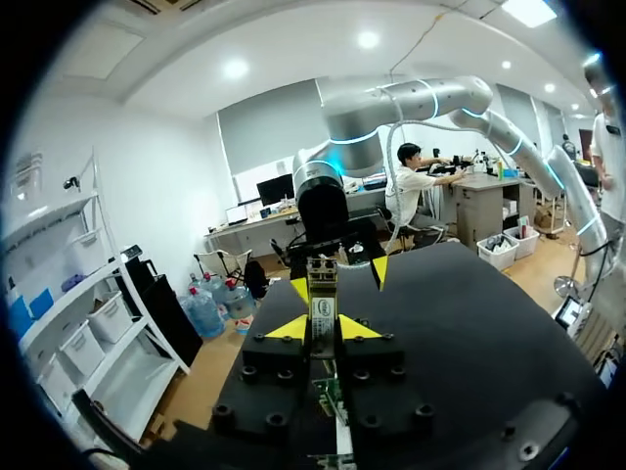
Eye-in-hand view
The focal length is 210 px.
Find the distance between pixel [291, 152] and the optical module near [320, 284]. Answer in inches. About 116.9 inches.
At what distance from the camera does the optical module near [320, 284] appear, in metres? About 0.104 metres.
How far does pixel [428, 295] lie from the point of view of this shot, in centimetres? About 43.4 centimetres.
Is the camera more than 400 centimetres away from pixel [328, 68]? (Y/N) N.
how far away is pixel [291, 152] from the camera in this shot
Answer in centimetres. About 274.9 centimetres.
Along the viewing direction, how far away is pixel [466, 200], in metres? About 1.615 metres.
